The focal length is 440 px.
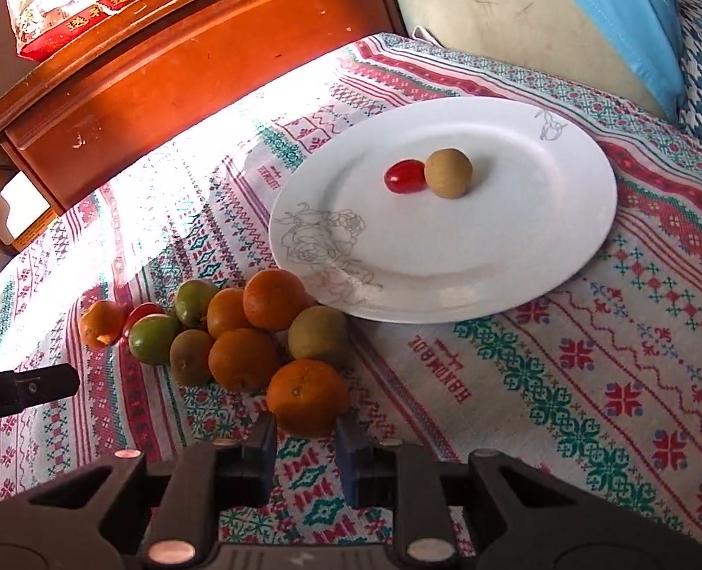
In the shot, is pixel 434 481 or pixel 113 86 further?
pixel 113 86

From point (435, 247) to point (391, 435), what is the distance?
101 millimetres

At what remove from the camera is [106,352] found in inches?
9.97

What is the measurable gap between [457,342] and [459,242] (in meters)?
0.059

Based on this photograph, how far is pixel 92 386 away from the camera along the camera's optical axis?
0.773 ft

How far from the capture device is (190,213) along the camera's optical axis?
324 mm

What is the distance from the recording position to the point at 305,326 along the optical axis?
7.34 inches

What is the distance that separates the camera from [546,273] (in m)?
0.179

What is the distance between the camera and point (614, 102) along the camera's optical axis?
252mm

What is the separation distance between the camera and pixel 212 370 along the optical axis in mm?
191

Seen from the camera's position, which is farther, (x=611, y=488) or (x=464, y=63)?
(x=464, y=63)

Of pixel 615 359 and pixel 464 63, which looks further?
pixel 464 63

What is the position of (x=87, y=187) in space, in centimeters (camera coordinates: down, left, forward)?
(-11.1, 28.0, 40.7)

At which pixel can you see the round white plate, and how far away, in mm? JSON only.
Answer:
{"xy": [544, 253], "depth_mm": 191}

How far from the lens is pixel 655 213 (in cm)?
18.7

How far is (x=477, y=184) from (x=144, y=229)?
25.7 cm

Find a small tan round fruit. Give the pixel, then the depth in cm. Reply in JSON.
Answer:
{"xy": [449, 173], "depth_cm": 23.3}

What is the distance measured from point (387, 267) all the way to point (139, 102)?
1.088ft

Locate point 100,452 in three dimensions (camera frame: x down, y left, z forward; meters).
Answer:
(0.090, 0.135, 0.199)

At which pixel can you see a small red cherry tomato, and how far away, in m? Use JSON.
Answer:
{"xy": [405, 176], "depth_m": 0.249}
